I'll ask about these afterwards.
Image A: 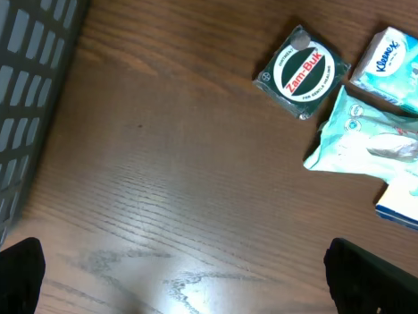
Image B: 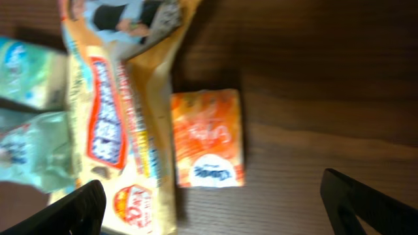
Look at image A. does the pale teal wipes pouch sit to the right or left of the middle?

right

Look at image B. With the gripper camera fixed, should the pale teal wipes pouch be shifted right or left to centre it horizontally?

right

